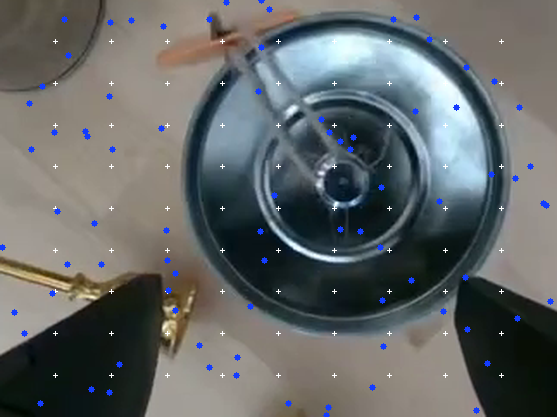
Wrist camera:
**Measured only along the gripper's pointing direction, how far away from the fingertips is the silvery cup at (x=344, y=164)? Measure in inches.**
1.0 inches

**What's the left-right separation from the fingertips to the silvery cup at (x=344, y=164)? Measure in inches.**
Right by 0.3 inches

